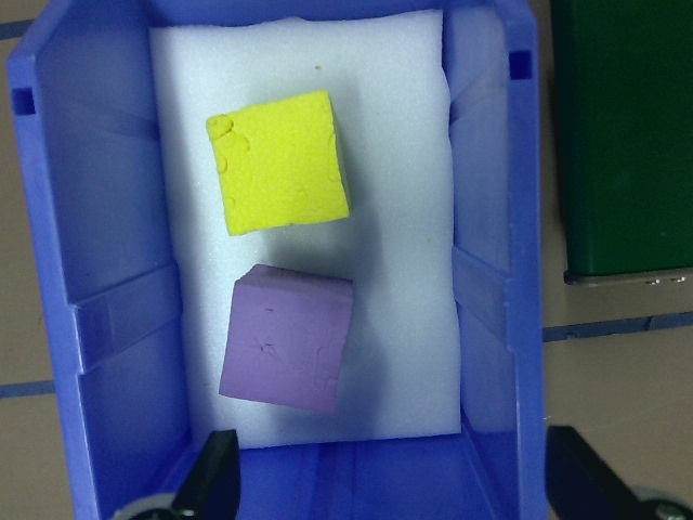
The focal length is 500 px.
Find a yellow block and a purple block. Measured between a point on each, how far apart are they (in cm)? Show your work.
Yellow block: at (280, 163), depth ≈ 22.9 cm
Purple block: at (287, 336), depth ≈ 24.5 cm
Gap in the image plane ≈ 8.2 cm
Depth gap = 24.5 - 22.9 = 1.6 cm
Straight-line distance = sqrt(gap in the image plane^2 + depth gap^2) = sqrt(8.2^2 + 1.6^2) = 8.4 cm
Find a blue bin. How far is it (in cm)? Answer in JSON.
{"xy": [107, 272], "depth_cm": 23.0}
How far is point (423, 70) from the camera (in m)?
0.276
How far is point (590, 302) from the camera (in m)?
0.323
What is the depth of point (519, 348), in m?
0.204
